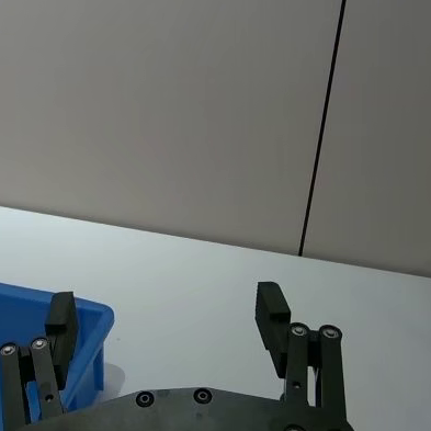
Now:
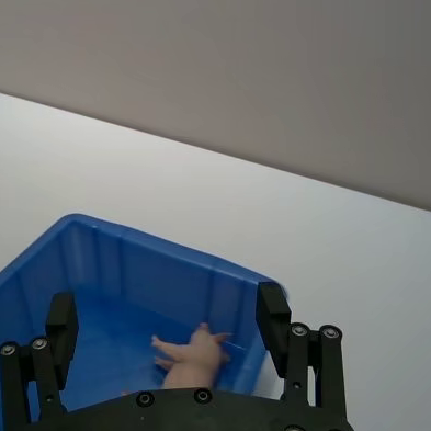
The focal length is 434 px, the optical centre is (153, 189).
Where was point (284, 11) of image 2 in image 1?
[117, 102]
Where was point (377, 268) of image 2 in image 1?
[207, 296]
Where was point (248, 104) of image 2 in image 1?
[101, 177]
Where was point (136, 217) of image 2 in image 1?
[5, 281]
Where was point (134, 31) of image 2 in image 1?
[0, 122]
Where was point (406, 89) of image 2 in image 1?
[214, 155]
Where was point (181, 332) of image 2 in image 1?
hidden
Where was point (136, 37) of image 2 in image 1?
[2, 127]
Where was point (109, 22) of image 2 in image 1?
out of view
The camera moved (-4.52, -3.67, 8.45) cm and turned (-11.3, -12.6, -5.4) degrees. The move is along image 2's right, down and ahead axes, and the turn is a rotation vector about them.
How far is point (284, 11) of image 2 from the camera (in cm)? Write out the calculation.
Match in image 1: (117, 102)
Lens distortion: small
Corrected for the turn = (117, 102) rotated by (11.3, 12.6, 5.4) degrees = (227, 8)
Disparity in x = 227 - 284 = -57 px
Pixels from centre = 227 - 153 = 74 px
Depth = (focal length * move right - pixels from centre * move ahead) / disparity = (434 * (-4.52) - 74 * 8.45) / (-57) = (-1961.68 - 625.3) / (-57) = -2586.98 / (-57) = 45.4 cm
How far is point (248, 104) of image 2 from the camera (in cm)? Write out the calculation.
Match in image 1: (101, 177)
Lens distortion: small
Corrected for the turn = (101, 177) rotated by (11.3, 12.6, 5.4) degrees = (202, 89)
Disparity in x = 202 - 248 = -46 px
Pixels from centre = 202 - 153 = 49 px
Depth = (focal length * move right - pixels from centre * move ahead) / disparity = (434 * (-4.52) - 49 * 8.45) / (-46) = (-1961.68 - 414.05) / (-46) = -2375.73 / (-46) = 51.6 cm
